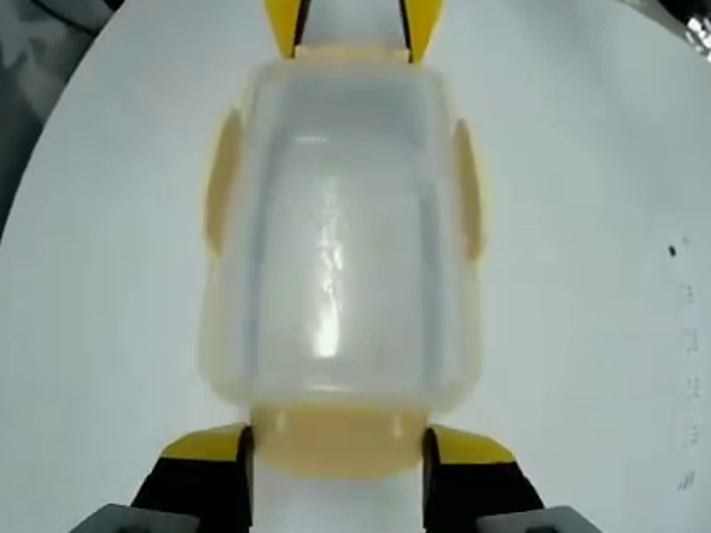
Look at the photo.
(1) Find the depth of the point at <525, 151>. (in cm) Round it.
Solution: 25
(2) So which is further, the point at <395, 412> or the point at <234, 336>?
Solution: point at <234, 336>
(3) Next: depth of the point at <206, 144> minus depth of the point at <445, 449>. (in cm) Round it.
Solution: 14
